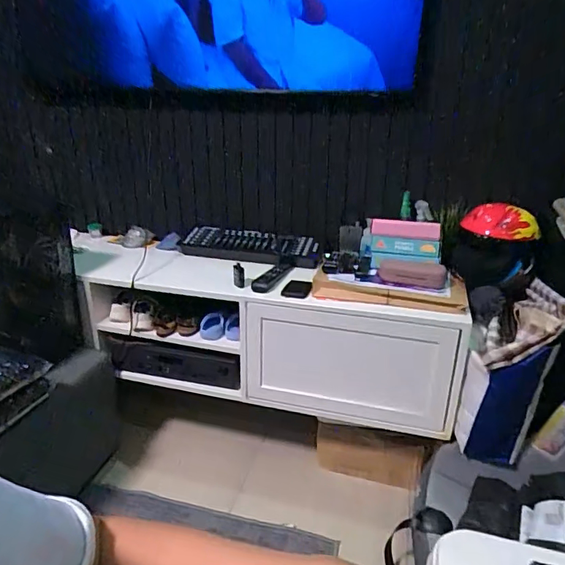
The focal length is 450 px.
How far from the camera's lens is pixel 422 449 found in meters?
1.353

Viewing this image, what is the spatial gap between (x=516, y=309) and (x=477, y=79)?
534 millimetres

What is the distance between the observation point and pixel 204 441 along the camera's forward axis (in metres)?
1.629

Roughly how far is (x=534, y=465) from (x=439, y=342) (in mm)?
396

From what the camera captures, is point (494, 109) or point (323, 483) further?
point (323, 483)

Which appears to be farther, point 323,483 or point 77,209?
point 77,209

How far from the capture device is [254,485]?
1.560m

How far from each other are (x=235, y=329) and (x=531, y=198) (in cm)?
94.7

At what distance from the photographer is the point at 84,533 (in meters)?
0.373

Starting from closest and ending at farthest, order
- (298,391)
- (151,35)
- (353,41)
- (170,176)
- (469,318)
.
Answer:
(353,41), (469,318), (298,391), (151,35), (170,176)

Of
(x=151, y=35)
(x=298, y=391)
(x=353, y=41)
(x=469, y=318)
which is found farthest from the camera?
(x=151, y=35)

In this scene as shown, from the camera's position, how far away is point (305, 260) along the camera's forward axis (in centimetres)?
137.8

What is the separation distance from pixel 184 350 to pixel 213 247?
339 millimetres

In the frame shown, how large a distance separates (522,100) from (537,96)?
2.8 cm

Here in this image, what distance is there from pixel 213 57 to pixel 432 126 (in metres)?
0.658

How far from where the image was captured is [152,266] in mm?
1463

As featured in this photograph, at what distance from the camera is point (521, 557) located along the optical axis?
41.9 cm

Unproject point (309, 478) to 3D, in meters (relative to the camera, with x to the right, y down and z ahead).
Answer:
(0.089, 0.659, 1.519)

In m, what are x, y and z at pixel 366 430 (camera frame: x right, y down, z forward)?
(0.265, 0.466, 1.425)

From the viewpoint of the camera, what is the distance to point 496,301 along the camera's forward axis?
3.598ft

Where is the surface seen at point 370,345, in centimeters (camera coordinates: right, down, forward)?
(22.4, 16.1, 115.2)

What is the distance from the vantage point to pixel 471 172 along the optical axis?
126.1 centimetres

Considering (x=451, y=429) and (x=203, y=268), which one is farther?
(x=203, y=268)
